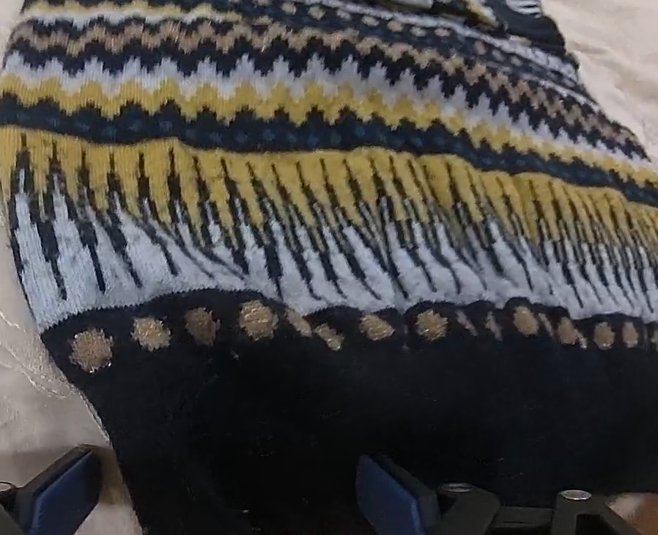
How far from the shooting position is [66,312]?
125 mm

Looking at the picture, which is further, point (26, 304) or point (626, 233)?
point (626, 233)

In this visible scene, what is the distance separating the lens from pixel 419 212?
22.6 cm

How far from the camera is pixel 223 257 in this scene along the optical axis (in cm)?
17.1

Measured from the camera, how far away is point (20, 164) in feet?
0.505

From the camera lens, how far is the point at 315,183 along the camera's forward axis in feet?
0.721

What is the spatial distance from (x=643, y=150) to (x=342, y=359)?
1.004 feet

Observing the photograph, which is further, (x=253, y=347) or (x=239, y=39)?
(x=239, y=39)

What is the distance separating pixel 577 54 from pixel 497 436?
392 mm

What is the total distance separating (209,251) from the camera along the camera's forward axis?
17.1cm

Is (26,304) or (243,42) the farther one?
(243,42)

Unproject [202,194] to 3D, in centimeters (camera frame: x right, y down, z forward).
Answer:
(-4.4, -2.7, 18.9)

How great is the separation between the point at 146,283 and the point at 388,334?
0.079 metres

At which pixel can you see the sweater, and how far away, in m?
(329, 197), 0.218 m

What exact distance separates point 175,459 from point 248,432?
0.070 feet

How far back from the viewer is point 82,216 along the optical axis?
0.484ft

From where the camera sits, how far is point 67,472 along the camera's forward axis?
103 mm

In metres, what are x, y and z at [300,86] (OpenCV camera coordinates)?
(-0.011, -0.082, 0.238)
